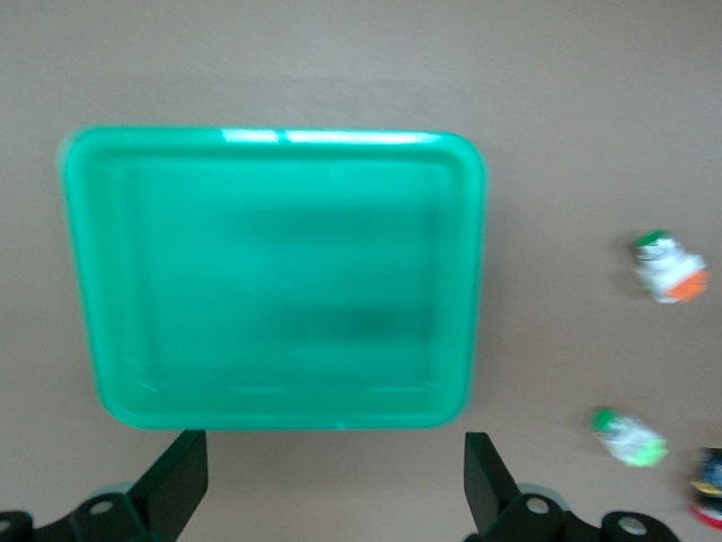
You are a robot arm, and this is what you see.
| required lateral move for the green tray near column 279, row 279 | left |
| Vertical direction from the gripper axis to the green tray in wrist view | up |
